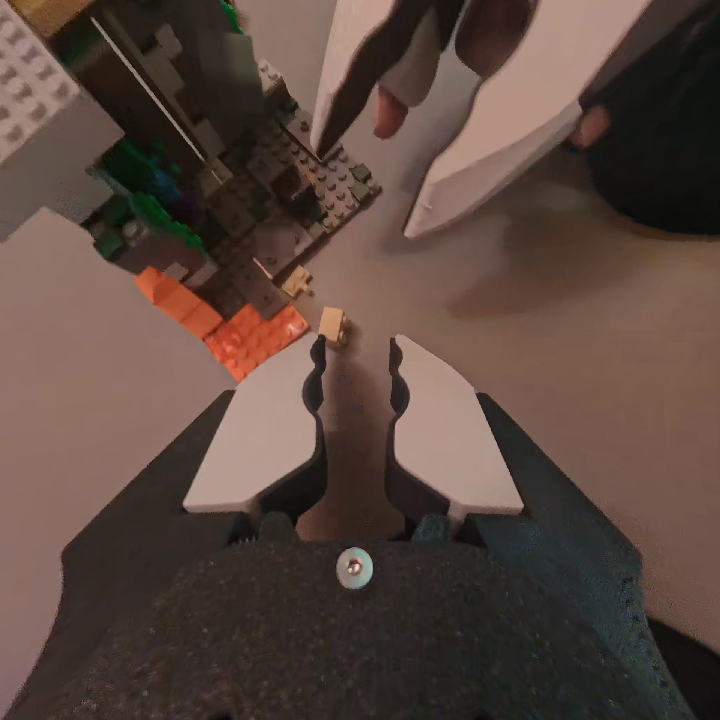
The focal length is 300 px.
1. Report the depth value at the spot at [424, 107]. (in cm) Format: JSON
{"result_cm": 17.3}
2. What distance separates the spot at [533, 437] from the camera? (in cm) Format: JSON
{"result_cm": 14.3}
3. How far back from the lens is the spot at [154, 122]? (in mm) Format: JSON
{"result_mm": 141}
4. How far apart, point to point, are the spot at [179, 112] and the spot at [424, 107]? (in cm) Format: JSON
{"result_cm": 13.0}
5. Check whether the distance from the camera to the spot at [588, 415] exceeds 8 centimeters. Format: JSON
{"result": true}
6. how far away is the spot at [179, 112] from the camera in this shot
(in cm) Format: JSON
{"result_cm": 14.7}
